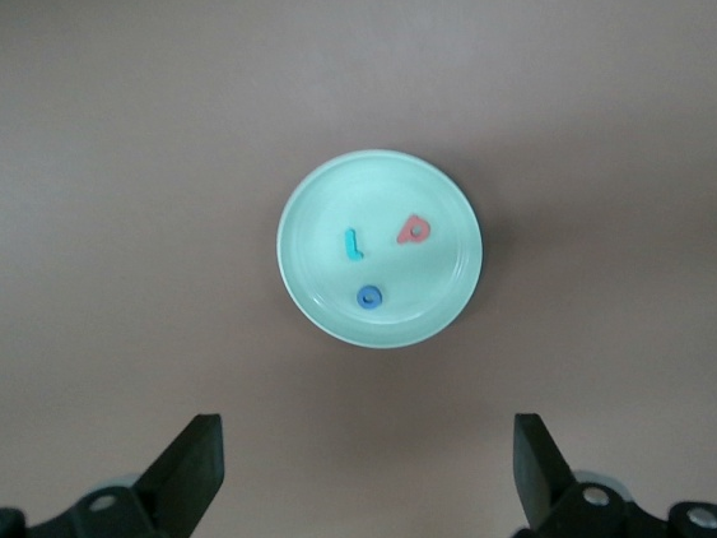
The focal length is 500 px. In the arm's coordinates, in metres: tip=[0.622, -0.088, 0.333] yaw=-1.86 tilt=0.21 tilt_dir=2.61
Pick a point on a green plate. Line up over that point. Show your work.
Green plate: pixel (383, 189)
Where the gripper would land: (407, 203)
Offset right in the picture ≈ -0.023 m
Offset up in the picture ≈ 0.013 m
Picture right, in the arm's axes = (cos(yaw), sin(yaw)) = (cos(-1.86), sin(-1.86)) = (-0.285, -0.958)
Picture up, in the arm's axes = (-sin(yaw), cos(yaw)) = (0.958, -0.285)
Move = offset right × picture right + offset up × picture up = -0.023 × (-0.285, -0.958) + 0.013 × (0.958, -0.285) = (0.019, 0.018) m
Goal = tip + move = (0.622, -0.088) + (0.019, 0.018) = (0.641, -0.070) m
Length of the move = √(0.019² + 0.018²) = 0.026 m
Lined up before the move (within 0.02 m)? 0.026 ≥ 0.02, so no
